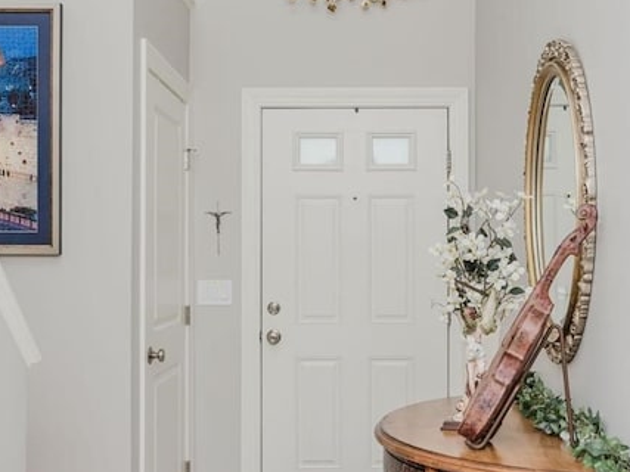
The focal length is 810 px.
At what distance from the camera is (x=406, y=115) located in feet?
12.5

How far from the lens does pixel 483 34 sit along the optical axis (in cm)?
356

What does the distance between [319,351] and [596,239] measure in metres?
2.10

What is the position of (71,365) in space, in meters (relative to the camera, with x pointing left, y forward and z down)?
(0.88, 2.94, 0.47)

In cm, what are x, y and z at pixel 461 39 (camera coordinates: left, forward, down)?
(-69, 380, -93)

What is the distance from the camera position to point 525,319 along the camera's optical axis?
1741 millimetres

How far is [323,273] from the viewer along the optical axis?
3.82 m

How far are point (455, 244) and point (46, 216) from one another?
63.1 inches

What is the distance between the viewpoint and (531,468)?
1.62 m

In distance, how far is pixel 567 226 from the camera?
7.02ft

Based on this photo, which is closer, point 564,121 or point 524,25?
point 564,121

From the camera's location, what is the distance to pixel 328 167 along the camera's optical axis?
151 inches

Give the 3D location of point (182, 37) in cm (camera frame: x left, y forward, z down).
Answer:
(60, 368, -90)

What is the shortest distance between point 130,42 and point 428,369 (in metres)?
1.98

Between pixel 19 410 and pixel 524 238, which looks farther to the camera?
pixel 524 238

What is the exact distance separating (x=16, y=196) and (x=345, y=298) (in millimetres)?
1562

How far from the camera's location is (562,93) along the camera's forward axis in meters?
2.21

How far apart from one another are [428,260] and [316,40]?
117cm

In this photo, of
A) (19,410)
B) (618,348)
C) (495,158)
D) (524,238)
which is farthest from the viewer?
(495,158)

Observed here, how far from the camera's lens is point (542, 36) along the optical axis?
2476 millimetres

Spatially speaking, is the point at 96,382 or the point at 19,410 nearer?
the point at 19,410

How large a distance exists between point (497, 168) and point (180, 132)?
1416 mm

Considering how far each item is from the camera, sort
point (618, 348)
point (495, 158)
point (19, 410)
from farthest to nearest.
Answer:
point (495, 158)
point (19, 410)
point (618, 348)
